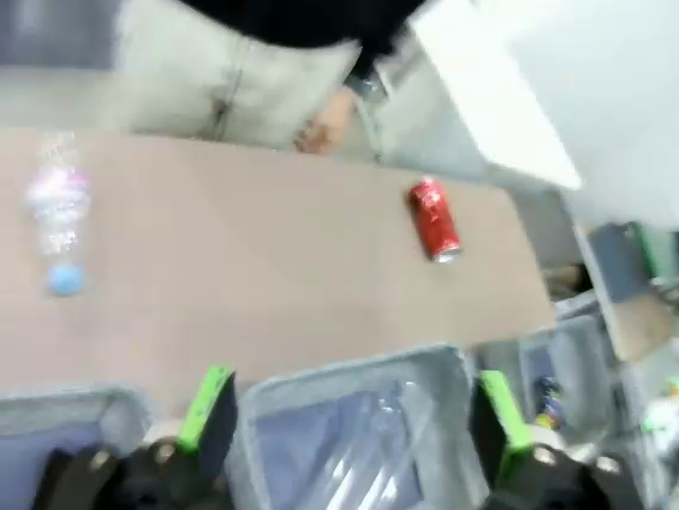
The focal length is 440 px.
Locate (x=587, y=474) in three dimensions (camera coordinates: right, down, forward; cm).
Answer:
(6.0, 5.2, 8.3)

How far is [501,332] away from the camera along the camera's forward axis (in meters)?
0.721

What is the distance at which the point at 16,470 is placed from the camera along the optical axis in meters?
0.271

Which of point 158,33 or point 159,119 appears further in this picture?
point 159,119

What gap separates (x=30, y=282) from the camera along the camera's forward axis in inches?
13.95

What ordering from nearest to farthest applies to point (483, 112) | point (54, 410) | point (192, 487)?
point (192, 487)
point (54, 410)
point (483, 112)

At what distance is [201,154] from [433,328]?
410 millimetres

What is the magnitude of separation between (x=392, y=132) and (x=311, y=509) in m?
2.139

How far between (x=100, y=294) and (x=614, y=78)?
271.0 centimetres

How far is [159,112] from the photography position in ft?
2.179

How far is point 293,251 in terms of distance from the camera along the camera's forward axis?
55.1 centimetres

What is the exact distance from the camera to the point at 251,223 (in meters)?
0.535

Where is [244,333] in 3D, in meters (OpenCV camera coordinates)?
(-0.104, 0.086, 0.465)

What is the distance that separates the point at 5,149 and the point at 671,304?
287.3 cm

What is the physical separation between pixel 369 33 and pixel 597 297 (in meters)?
1.500

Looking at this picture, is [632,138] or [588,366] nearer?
[588,366]

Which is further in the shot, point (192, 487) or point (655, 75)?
point (655, 75)

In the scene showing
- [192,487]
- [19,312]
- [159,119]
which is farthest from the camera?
[159,119]

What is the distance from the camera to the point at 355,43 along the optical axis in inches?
26.38

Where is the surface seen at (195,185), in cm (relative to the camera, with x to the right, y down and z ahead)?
(-17.6, -8.6, 51.2)

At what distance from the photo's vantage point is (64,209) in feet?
1.202

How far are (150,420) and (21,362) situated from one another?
0.536ft

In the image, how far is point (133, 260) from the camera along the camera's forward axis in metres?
0.429
